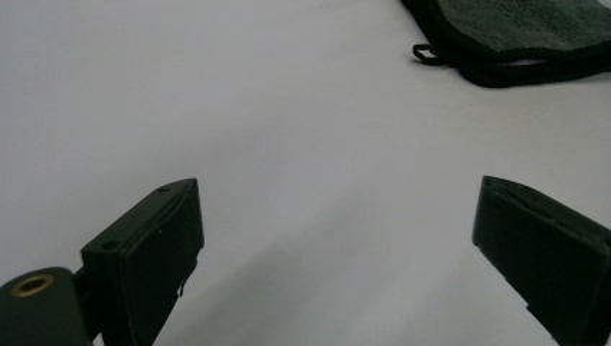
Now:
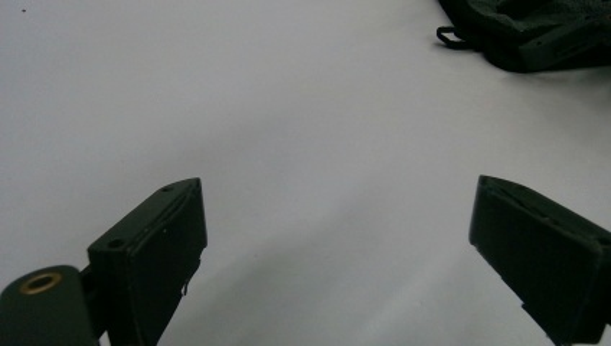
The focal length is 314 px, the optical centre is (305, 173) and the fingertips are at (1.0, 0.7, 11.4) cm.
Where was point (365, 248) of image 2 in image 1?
[357, 253]
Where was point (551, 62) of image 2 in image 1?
[521, 78]
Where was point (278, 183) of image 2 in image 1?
[269, 188]
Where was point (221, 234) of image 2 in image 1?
[214, 239]
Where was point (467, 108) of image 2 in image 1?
[444, 121]
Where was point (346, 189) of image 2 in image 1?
[335, 195]
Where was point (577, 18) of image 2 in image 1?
[546, 36]
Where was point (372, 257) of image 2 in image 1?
[365, 261]
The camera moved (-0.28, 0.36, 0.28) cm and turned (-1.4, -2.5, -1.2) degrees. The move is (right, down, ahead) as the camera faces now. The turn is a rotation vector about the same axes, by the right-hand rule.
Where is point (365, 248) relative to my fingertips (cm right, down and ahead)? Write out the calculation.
Match in image 1: (357, 253)
Lens distortion: small
Without the rotation = (357, 253) rotated by (1.4, 2.5, 1.2) degrees = (369, 247)
Disparity in x = 369 - 365 = 4 px, too small to triangulate
Estimated depth: about 14.2 cm
Right of the camera = (x - centre x) * depth / focal length = (365 - 305) * 14.2 / 314 = 2.7 cm
Down from the camera = (y - centre y) * depth / focal length = (248 - 173) * 14.2 / 314 = 3.4 cm
From the fingertips = (right, down, depth) - fingertips = (2.7, 3.4, 14.2) - (1.0, 0.7, 11.4) = (1.7, 2.7, 2.8) cm
Between the fingers? no
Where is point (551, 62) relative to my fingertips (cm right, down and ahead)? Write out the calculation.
Match in image 1: (521, 78)
Lens distortion: small
Without the rotation = (521, 78) rotated by (1.4, 2.5, 1.2) degrees = (546, 71)
Disparity in y = 71 - 62 = 9 px, too small to triangulate
Estimated depth: about 23.0 cm
Right of the camera: about 18.2 cm
Down from the camera: about -8.2 cm
From the fingertips = (right, down, depth) - fingertips = (18.2, -8.2, 23.0) - (1.0, 0.7, 11.4) = (17.2, -8.9, 11.6) cm
Between the fingers? no
